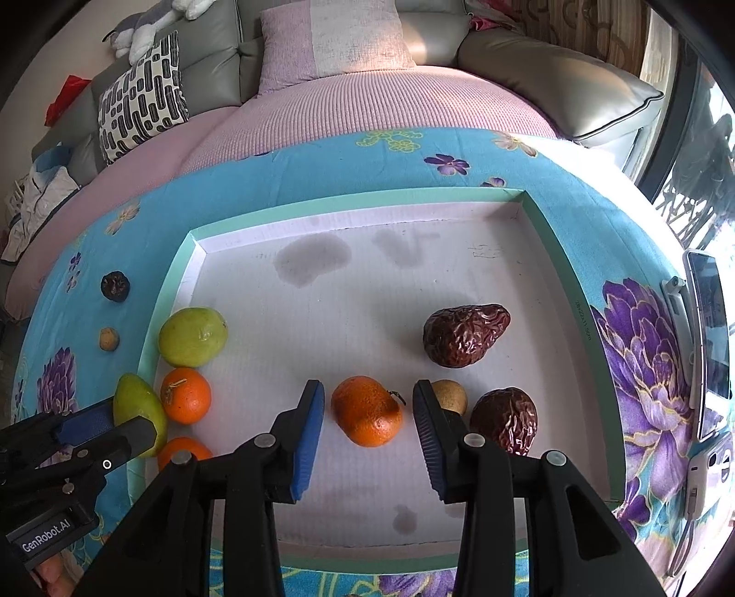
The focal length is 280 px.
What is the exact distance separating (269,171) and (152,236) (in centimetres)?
16.9

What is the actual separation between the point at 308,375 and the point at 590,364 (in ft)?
0.564

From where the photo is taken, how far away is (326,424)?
148 millimetres

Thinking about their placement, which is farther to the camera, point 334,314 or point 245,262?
point 245,262

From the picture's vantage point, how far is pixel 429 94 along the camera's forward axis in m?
0.364

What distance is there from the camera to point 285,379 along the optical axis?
0.162 meters

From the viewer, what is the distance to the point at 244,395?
16.0cm

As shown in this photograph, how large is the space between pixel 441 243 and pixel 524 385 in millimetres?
116

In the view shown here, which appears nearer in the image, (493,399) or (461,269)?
(493,399)

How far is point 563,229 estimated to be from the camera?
19.7cm

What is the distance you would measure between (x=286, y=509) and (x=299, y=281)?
15.1 centimetres

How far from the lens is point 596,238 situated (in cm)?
18.8

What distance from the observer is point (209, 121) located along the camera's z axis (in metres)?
0.579

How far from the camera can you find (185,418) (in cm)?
13.6

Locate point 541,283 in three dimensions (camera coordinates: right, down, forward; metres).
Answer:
(0.126, -0.024, 0.174)

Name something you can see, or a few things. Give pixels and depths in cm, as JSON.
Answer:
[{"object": "orange", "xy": [368, 417], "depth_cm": 11.8}, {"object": "tray", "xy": [558, 257], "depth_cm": 15.7}, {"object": "small tan fruit", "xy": [453, 396], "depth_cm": 12.6}]

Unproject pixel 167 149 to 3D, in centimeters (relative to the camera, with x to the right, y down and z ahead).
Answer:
(-48.6, -40.7, 47.2)

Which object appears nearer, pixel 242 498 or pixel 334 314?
pixel 242 498
